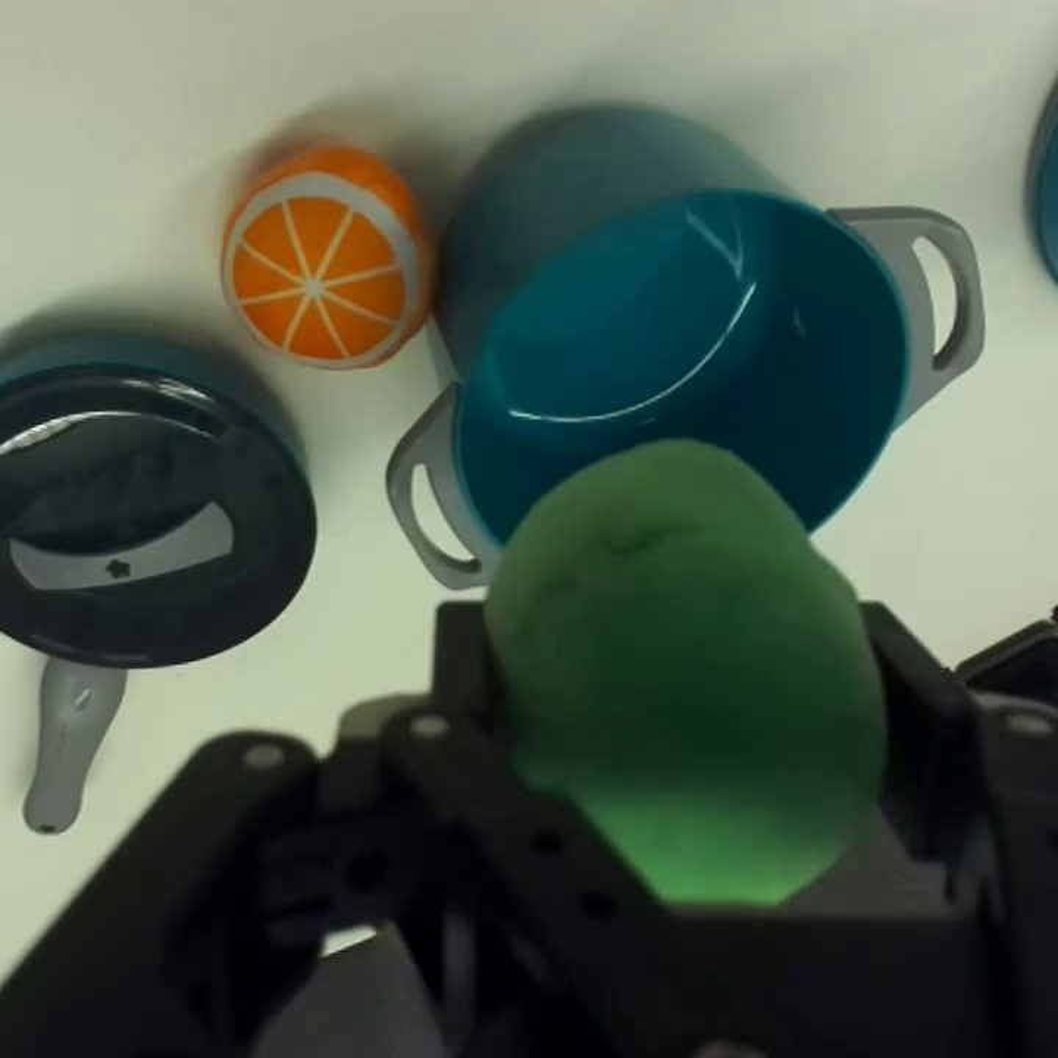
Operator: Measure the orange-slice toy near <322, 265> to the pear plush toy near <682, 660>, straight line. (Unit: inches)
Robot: Just about 6.2 inches.
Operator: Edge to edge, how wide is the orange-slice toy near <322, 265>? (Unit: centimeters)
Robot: Somewhere near 5.3 centimeters.
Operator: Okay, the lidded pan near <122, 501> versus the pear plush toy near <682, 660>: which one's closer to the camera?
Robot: Looks like the pear plush toy.
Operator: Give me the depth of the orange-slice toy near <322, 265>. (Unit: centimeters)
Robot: Approximately 26.0 centimeters.
